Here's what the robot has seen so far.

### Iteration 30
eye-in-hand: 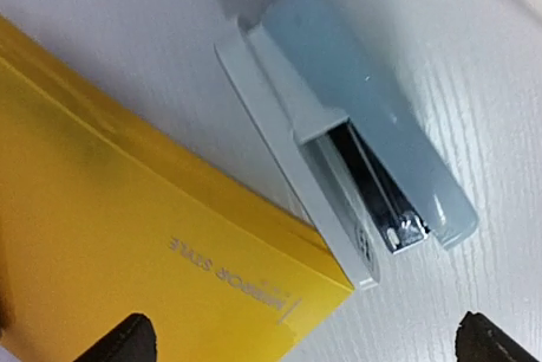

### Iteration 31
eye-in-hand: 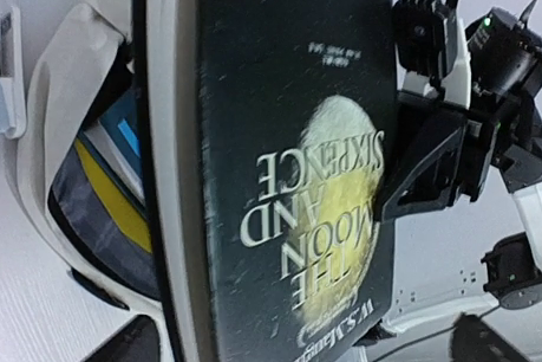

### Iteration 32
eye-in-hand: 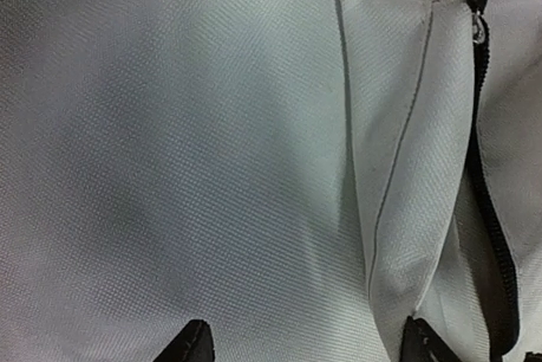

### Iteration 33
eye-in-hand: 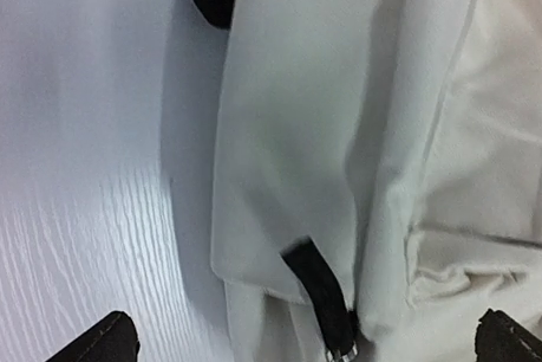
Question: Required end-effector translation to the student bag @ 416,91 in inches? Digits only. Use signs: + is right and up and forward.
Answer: (1.3, 1.8, 2.1)

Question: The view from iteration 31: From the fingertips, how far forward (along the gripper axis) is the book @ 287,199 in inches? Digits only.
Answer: 2.3

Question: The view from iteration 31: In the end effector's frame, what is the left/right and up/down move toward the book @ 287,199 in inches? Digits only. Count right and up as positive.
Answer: (-0.4, 0.1)

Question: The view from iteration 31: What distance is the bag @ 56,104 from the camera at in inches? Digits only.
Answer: 10.2

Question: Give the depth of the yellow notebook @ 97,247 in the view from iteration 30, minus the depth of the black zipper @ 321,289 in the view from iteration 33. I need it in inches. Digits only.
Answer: 1.5

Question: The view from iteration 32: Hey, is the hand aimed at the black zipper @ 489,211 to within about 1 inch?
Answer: No.

